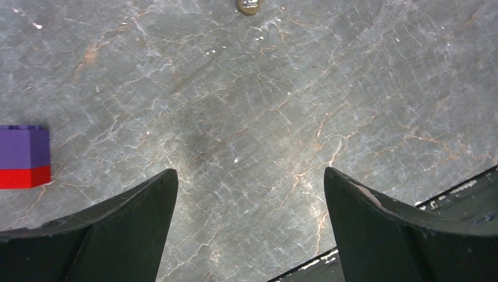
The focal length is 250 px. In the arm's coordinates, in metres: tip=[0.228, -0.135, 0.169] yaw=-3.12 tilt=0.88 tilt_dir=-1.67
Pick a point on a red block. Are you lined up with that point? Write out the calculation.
Red block: pixel (16, 178)
Going straight down, the gripper lands at: (231, 155)
Error right in the picture ≈ -0.209 m
Error up in the picture ≈ -0.016 m
Picture right, in the arm's axes = (cos(yaw), sin(yaw)) = (cos(-3.12), sin(-3.12)) = (-1.000, -0.022)
Picture up, in the arm's axes = (-sin(yaw), cos(yaw)) = (0.022, -1.000)
Move = error right × picture right + error up × picture up = -0.209 × (-1.000, -0.022) + (-0.016) × (0.022, -1.000) = (0.209, 0.021) m
Goal = tip + move = (0.228, -0.135) + (0.209, 0.021) = (0.437, -0.114) m
Distance to move = √(0.209² + 0.021²) = 0.210 m
Lined up (within 0.02 m)? 0.210 ≥ 0.02, so no
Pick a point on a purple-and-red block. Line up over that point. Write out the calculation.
Purple-and-red block: pixel (24, 139)
Going straight down, the gripper lands at: (231, 155)
Error right in the picture ≈ -0.201 m
Error up in the picture ≈ 0.021 m
Picture right, in the arm's axes = (cos(yaw), sin(yaw)) = (cos(-3.12), sin(-3.12)) = (-1.000, -0.022)
Picture up, in the arm's axes = (-sin(yaw), cos(yaw)) = (0.022, -1.000)
Move = error right × picture right + error up × picture up = -0.201 × (-1.000, -0.022) + 0.021 × (0.022, -1.000) = (0.201, -0.017) m
Goal = tip + move = (0.228, -0.135) + (0.201, -0.017) = (0.429, -0.152) m
Distance to move = √(0.201² + (-0.017)²) = 0.202 m
Lined up before moving (within 0.02 m)? 0.202 ≥ 0.02, so no
